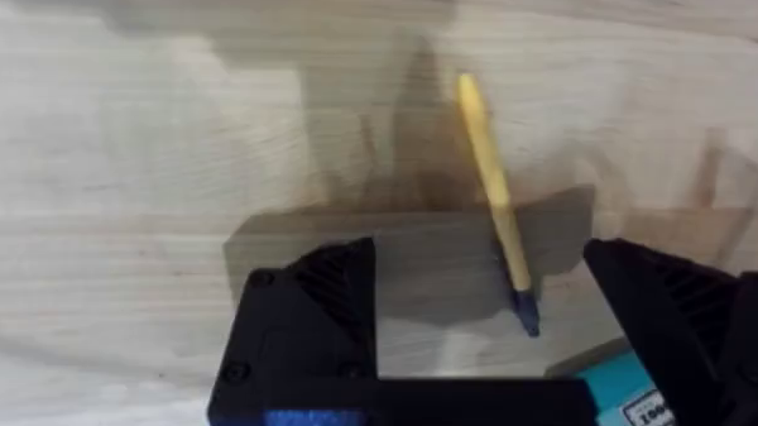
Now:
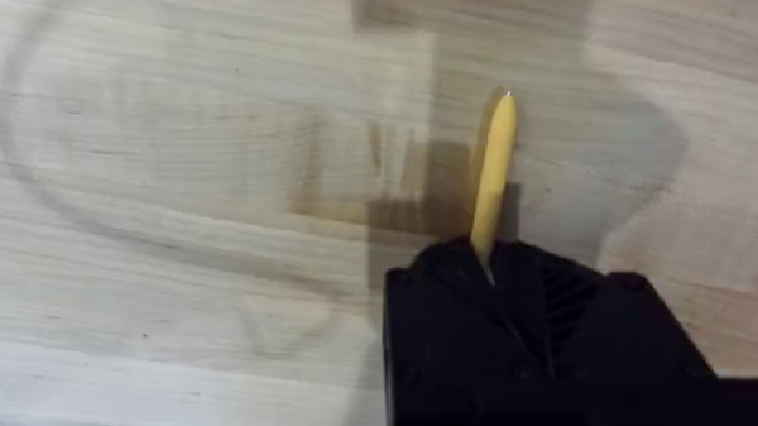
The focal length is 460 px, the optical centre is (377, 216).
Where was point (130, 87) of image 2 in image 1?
[111, 117]
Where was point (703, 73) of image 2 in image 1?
[622, 26]
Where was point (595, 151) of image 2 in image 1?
[553, 106]
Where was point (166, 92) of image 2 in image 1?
[150, 116]
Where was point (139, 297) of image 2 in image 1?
[146, 341]
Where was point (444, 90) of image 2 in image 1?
[418, 72]
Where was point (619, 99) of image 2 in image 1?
[563, 57]
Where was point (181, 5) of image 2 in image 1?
[155, 25]
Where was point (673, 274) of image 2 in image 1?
[632, 204]
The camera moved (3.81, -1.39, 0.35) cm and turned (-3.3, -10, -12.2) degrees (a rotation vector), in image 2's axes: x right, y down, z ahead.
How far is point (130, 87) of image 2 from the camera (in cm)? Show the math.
In image 1: (111, 117)
Lens distortion: small
Corrected for the turn = (111, 117) rotated by (3.3, 10, 12.2) degrees = (232, 55)
Shift in x = 232 - 130 = 102 px
Pixels from centre = 232 - 377 = -145 px
Depth = (focal length · move right - pixels from centre · move ahead) / shift = (460 · 3.81 - (-145) · 0.35) / 102 = (1752.6 - (-50.75)) / 102 = 1803.35 / 102 = 17.7 cm
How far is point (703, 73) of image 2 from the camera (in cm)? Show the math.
In image 1: (622, 26)
Lens distortion: small
Corrected for the turn = (622, 26) rotated by (3.3, 10, 12.2) degrees = (790, 42)
Shift in x = 790 - 703 = 87 px
Pixels from centre = 790 - 377 = 413 px
Depth = (focal length · move right - pixels from centre · move ahead) / shift = (460 · 3.81 - 413 · 0.35) / 87 = (1752.6 - 144.55) / 87 = 1608.05 / 87 = 18.5 cm
